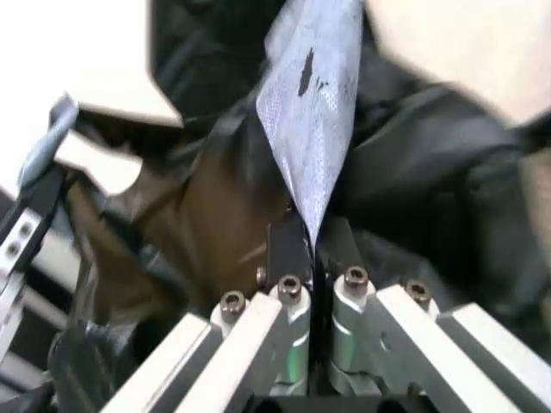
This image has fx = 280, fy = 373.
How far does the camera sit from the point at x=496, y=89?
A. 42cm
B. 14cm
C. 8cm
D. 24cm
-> A.
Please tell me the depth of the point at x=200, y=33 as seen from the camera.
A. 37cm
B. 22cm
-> A.
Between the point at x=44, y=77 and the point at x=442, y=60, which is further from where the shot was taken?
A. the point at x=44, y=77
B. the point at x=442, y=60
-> A.
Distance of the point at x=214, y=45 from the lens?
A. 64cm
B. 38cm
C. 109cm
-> B.
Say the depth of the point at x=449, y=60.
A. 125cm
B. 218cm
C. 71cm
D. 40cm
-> D.
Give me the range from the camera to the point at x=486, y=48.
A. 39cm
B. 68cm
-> A.
